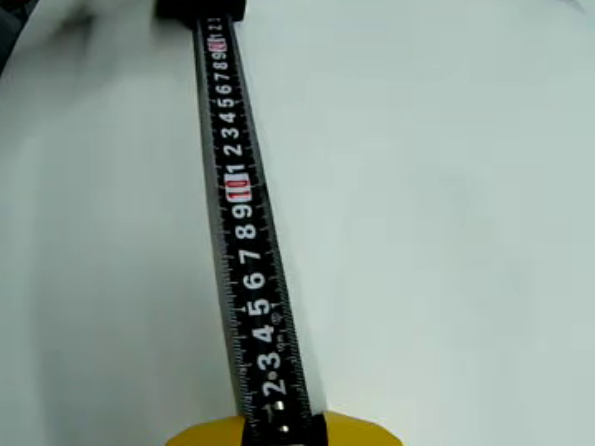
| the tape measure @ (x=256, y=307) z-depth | 117 mm |
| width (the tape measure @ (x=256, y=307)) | 22 mm |
